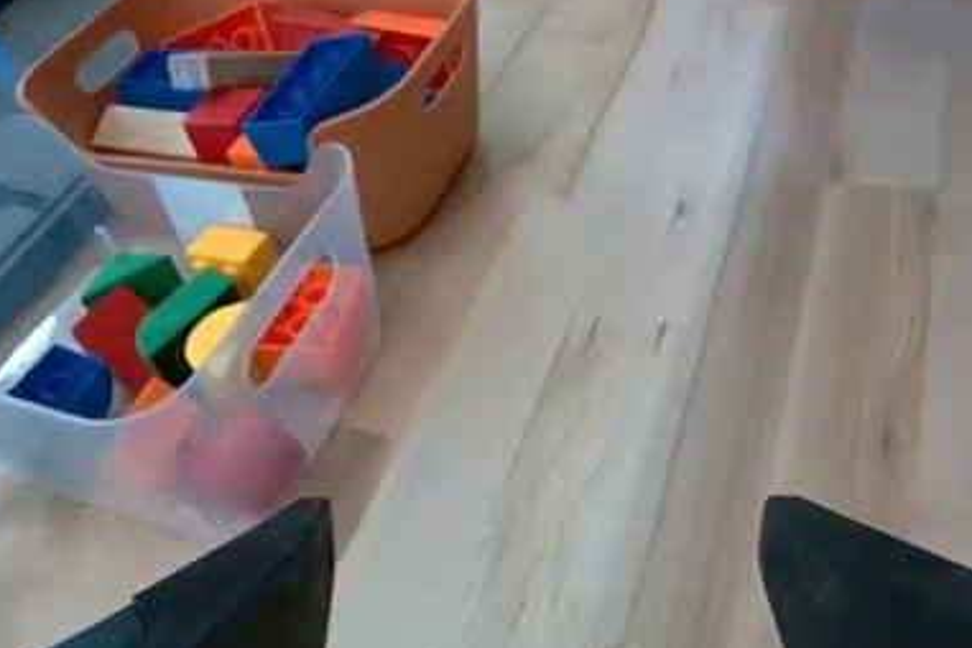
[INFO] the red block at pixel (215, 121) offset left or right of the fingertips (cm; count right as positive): -12.3
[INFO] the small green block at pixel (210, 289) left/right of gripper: left
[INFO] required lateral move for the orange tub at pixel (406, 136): left
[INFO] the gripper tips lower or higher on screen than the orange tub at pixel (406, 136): lower
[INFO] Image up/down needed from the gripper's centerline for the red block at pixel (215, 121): up
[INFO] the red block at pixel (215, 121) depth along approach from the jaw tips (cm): 28.5
